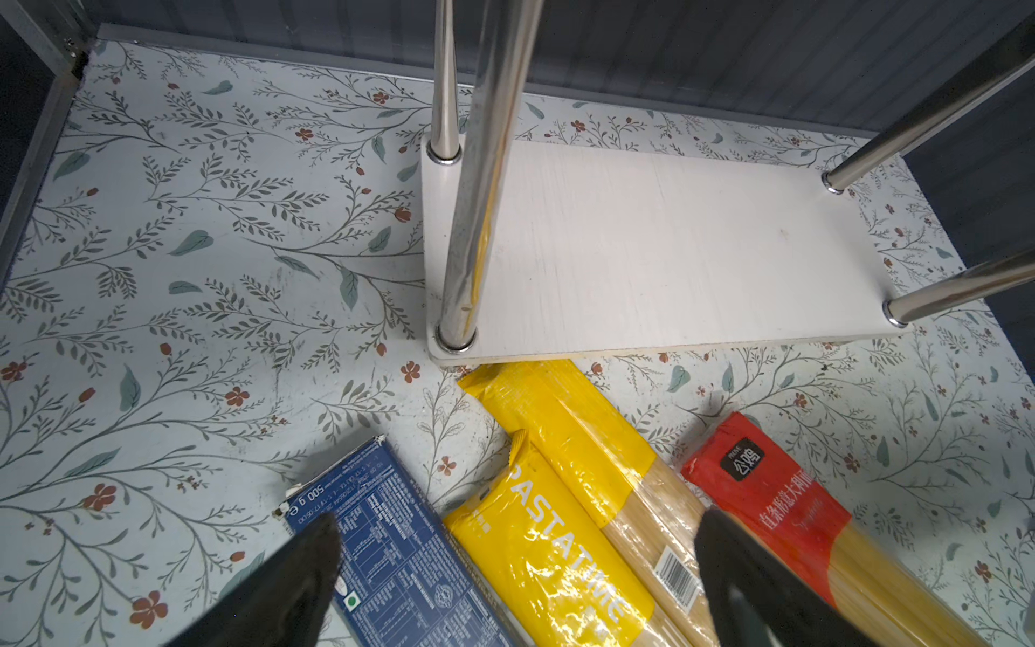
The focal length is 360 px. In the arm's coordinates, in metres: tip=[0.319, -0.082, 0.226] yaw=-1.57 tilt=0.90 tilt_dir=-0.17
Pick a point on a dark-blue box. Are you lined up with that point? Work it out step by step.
Dark-blue box: at (403, 559)
Where the gripper would land, going straight down: (459, 509)
Error right in the picture ≈ -0.036 m
Error up in the picture ≈ -0.028 m
Picture right, in the arm's axes = (cos(yaw), sin(yaw)) = (cos(-1.57), sin(-1.57)) = (0.001, -1.000)
Picture up, in the arm's axes = (-sin(yaw), cos(yaw)) = (1.000, 0.001)
Move = error right * picture right + error up * picture up = -0.036 * (0.001, -1.000) + (-0.028) * (1.000, 0.001) = (-0.028, 0.036) m
Goal = tip + move = (0.319, -0.082) + (-0.028, 0.036) = (0.291, -0.046) m
Distance to move = sqrt((-0.028)^2 + 0.036^2) = 0.046 m
Lined up (within 0.02 m)? 0.046 >= 0.02, so no
